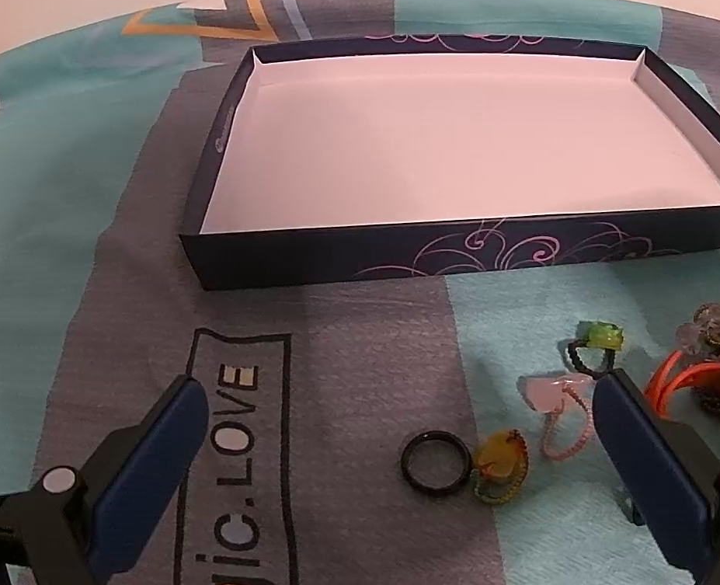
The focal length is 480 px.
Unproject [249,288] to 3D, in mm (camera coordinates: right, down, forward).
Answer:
(-46, -1, 196)

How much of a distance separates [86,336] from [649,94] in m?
0.390

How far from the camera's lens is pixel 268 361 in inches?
6.93

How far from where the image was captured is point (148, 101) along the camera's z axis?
31.6 cm

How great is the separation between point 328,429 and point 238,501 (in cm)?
4.0

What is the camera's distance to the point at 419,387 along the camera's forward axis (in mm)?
166

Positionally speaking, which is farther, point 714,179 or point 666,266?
point 714,179

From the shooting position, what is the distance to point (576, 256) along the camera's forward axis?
0.190m

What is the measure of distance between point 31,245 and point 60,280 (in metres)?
0.044

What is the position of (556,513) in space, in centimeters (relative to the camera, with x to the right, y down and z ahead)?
(6.1, 7.3, 13.2)

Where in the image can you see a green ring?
(598, 342)

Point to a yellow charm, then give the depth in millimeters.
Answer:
(501, 463), 137 millimeters

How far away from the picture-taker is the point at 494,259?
189mm

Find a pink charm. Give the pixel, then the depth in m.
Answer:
[555,397], 0.158 m

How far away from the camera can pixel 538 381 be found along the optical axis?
16.3cm

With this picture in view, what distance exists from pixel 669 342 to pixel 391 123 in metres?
0.193

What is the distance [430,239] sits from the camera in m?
0.178

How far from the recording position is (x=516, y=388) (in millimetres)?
162

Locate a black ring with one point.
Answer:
[433,463]

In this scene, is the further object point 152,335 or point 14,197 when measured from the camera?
point 14,197

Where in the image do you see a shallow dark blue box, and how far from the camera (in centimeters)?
(551, 257), 18.9 centimeters
